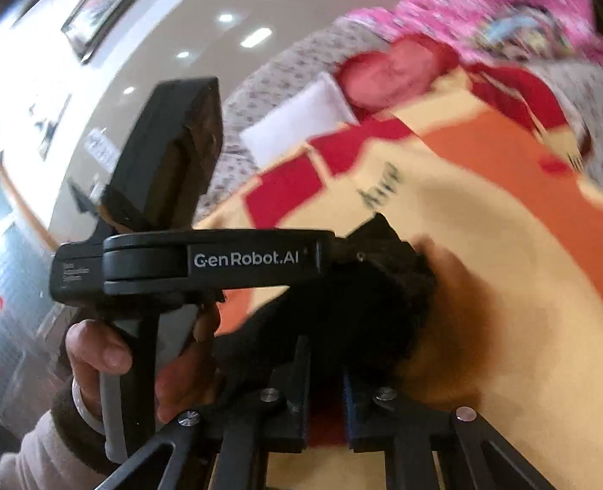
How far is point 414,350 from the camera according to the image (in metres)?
0.120

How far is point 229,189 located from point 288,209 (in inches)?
31.47

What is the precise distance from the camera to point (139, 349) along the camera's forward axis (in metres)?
0.108

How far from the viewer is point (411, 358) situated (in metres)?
0.118

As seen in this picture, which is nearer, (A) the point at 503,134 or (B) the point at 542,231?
(B) the point at 542,231

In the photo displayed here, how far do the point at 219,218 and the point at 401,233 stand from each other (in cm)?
32.1

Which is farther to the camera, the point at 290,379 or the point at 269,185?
the point at 269,185

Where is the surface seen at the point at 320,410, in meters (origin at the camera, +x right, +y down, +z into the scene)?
(0.009, 0.082, 0.113)

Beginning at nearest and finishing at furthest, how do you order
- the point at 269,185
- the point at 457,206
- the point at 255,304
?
the point at 457,206
the point at 255,304
the point at 269,185

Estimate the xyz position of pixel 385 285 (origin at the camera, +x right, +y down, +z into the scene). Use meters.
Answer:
(0.038, 0.018, 0.115)

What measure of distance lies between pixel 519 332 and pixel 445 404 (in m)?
0.048

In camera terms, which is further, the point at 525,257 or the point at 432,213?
the point at 432,213

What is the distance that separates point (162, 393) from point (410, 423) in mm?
114

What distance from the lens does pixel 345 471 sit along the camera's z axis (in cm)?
9.1

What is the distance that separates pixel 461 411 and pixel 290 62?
3.613 feet

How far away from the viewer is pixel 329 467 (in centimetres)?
9.8

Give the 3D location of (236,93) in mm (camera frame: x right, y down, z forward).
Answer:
(-275, -640, 949)

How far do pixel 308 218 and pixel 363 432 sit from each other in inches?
9.85

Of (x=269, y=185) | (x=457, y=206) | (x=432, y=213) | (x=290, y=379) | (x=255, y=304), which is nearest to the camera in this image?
(x=290, y=379)

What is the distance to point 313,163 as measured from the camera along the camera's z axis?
1.103 ft

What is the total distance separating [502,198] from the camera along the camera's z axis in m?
0.120

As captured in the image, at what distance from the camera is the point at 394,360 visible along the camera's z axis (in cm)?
11.8

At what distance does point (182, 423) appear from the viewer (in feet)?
0.195
